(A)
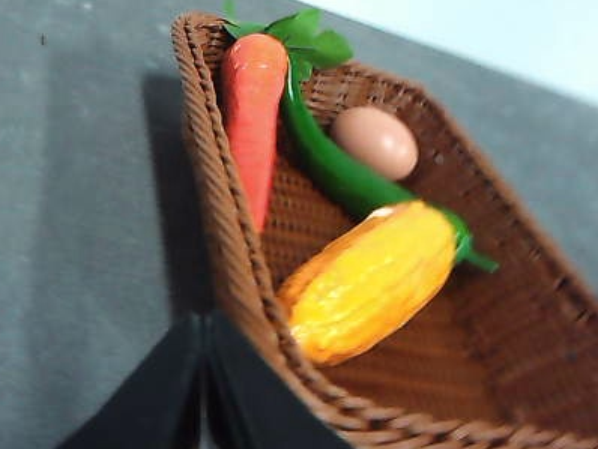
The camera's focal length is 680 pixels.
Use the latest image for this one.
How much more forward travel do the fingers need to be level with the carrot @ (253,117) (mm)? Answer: Looks like 250 mm.
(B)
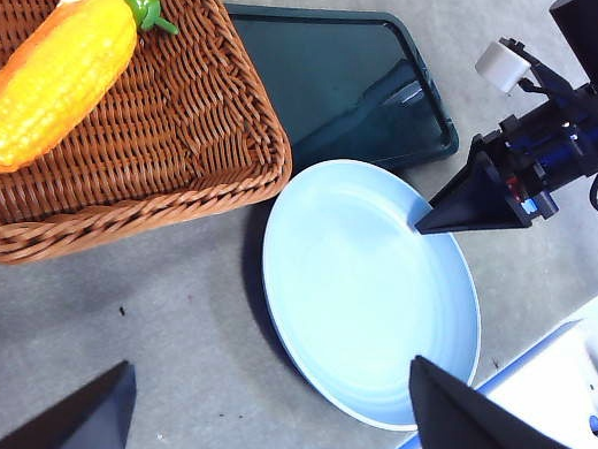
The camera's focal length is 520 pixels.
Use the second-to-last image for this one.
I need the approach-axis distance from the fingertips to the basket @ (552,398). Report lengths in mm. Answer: That'd be 147 mm.
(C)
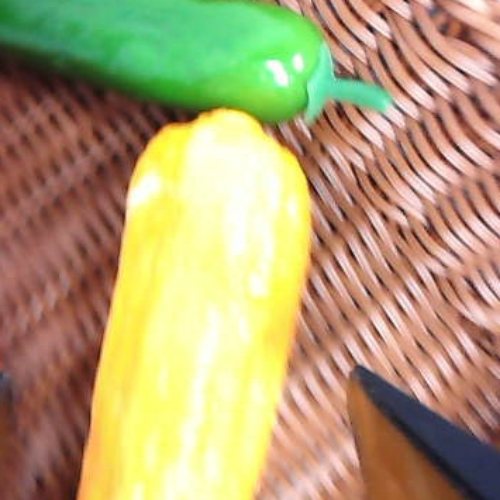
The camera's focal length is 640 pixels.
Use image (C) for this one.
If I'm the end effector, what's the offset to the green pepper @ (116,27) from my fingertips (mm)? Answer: The fingertips need to go 19 mm left, 62 mm up and 79 mm forward.
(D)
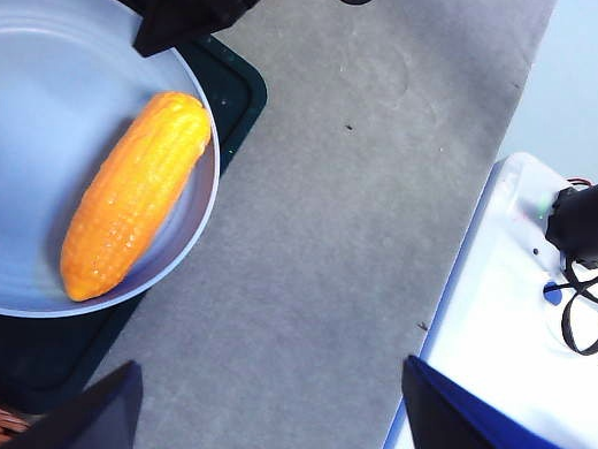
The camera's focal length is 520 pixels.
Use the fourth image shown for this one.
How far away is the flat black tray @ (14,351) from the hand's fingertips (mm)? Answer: The fingertips are 228 mm from the flat black tray @ (14,351).
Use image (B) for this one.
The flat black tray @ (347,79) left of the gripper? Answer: no
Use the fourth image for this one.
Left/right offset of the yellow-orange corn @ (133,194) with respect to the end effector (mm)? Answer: Best guess: 80 mm left.
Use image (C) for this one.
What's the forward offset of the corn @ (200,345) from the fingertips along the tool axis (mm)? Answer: 21 mm.
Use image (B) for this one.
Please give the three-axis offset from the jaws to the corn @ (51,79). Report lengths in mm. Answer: Travel 114 mm left, 57 mm up and 173 mm forward.
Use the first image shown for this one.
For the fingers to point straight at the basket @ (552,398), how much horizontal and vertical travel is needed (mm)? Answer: Move 155 mm right and 135 mm down.
